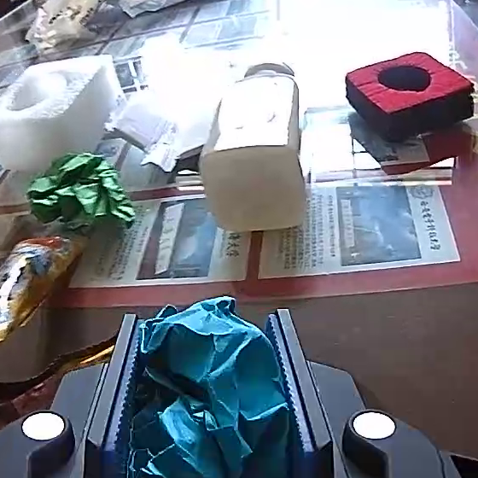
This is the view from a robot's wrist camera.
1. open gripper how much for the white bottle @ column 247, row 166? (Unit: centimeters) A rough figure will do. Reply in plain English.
The physical width of the white bottle @ column 247, row 166 comes out to 5 centimeters.
